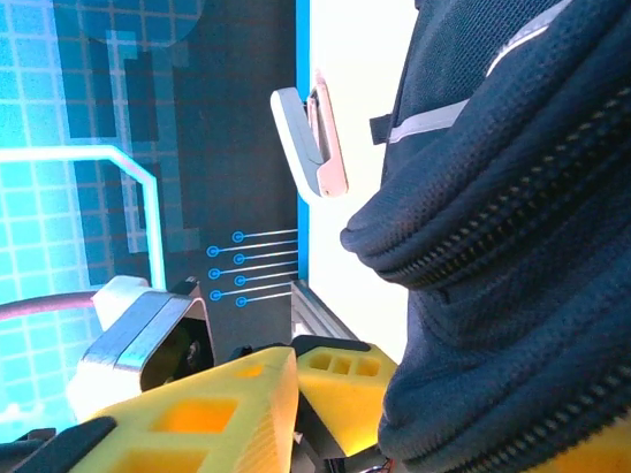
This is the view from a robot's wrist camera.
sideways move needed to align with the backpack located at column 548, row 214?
Around 2.1 cm right.

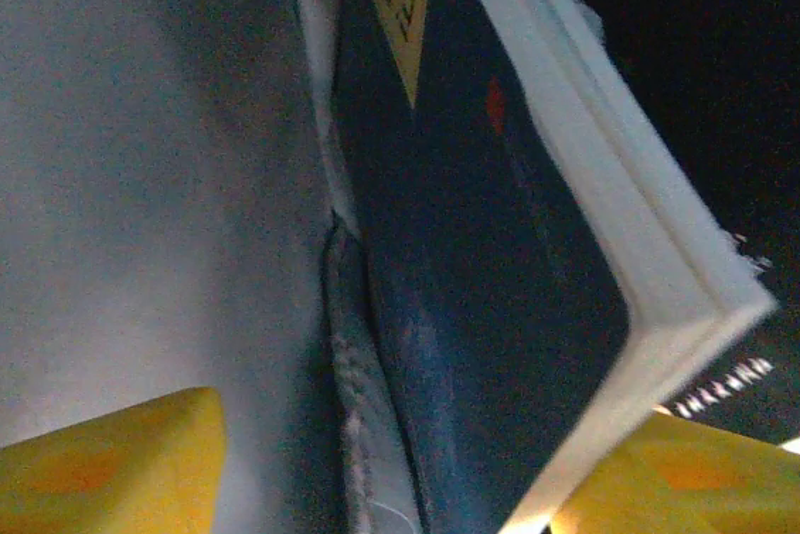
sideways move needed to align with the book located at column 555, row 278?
Around 2.0 cm right.

